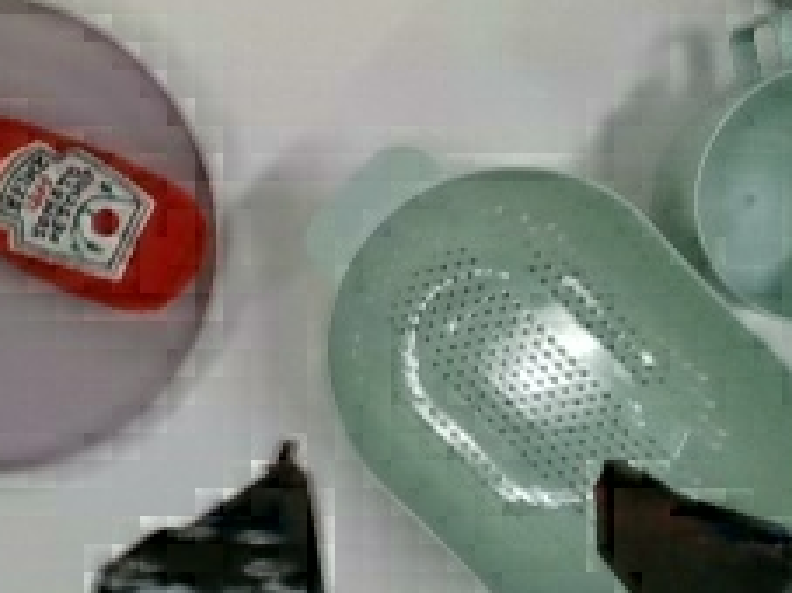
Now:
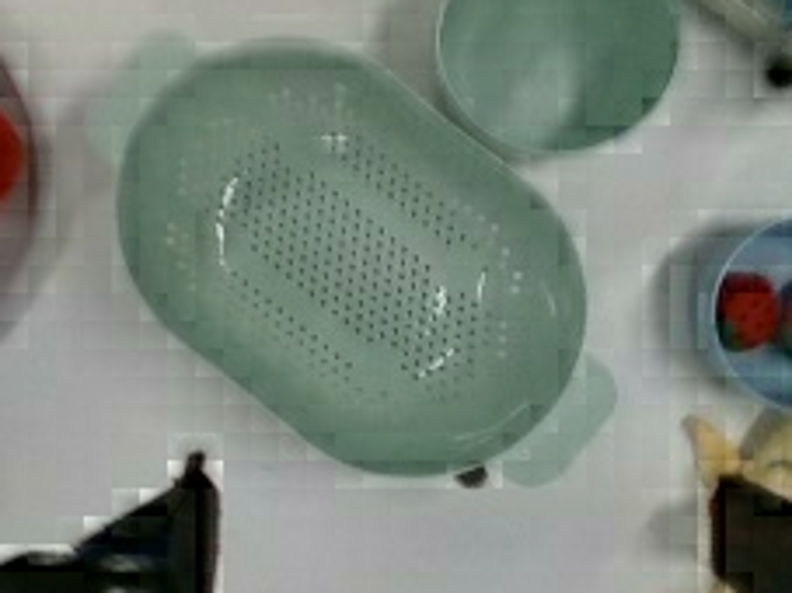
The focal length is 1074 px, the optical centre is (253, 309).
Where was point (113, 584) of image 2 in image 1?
on the gripper
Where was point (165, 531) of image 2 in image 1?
on the gripper
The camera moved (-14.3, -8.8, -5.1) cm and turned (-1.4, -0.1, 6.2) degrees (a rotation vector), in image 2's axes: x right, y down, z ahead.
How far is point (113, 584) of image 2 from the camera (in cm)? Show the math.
In image 1: it moves with the camera, so can't triangulate
Depth by eye ≈ 11.9 cm
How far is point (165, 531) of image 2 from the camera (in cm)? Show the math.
In image 1: it moves with the camera, so can't triangulate
Depth by eye ≈ 13.2 cm
